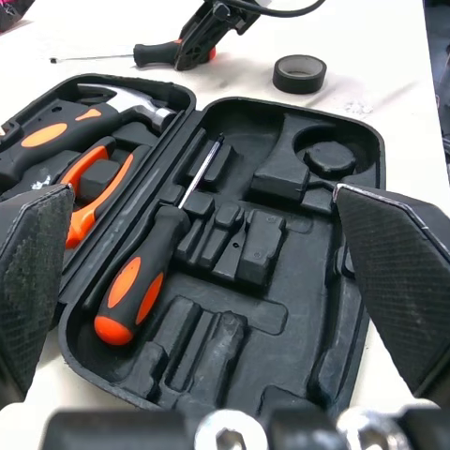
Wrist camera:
Prompt: If the centre marker had to be moved to sit on the black tape roll, should the marker go right or left?
Response: right

Prompt: To drag the black tape roll toward the centre of the photo, which way should it be pulled, right or left?
Response: left

